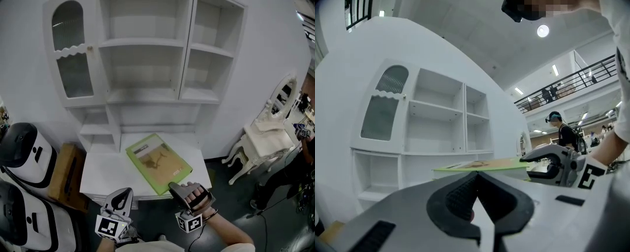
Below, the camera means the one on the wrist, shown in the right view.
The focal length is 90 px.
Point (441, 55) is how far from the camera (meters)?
about 1.111 m
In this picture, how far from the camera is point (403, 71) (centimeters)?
about 48.9 cm
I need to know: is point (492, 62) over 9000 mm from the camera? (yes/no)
no
